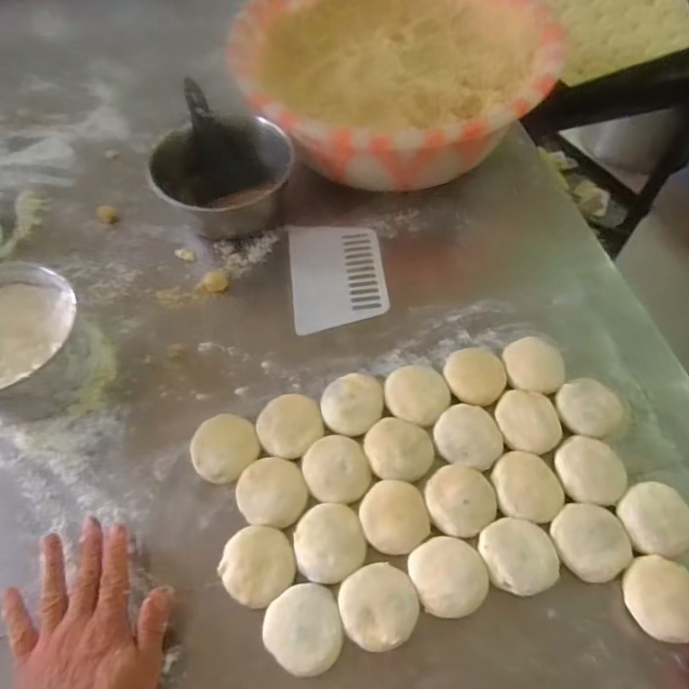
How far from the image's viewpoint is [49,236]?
27.09 inches

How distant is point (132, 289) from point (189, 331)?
0.335 ft

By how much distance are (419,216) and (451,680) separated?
0.523 m

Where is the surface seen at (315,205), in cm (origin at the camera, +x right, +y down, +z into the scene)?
(-4.0, -19.1, 72.2)

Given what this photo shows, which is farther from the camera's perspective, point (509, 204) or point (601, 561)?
point (509, 204)

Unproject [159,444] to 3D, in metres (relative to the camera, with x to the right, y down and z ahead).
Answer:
(-0.192, 0.103, 0.545)

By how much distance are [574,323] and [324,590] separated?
1.320ft

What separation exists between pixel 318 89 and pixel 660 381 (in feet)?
1.782

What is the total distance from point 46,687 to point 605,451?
0.509 metres

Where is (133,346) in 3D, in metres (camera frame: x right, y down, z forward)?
(-0.242, 0.003, 0.604)

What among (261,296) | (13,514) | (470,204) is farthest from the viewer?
(470,204)

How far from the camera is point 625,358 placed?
1.909ft

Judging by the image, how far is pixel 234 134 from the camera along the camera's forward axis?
0.714 m

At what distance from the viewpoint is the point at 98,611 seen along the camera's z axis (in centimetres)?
42.9

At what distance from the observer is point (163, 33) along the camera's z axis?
95.8cm

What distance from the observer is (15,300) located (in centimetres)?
56.6

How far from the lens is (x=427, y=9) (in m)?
0.803

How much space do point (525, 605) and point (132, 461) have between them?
0.395 m

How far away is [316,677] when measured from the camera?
1.400ft

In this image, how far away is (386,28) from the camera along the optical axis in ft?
2.516

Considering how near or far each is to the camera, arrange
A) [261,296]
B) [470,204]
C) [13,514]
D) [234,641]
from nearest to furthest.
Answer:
[234,641] → [13,514] → [261,296] → [470,204]

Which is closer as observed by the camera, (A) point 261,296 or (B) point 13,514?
(B) point 13,514

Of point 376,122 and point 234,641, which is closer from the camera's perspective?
point 234,641
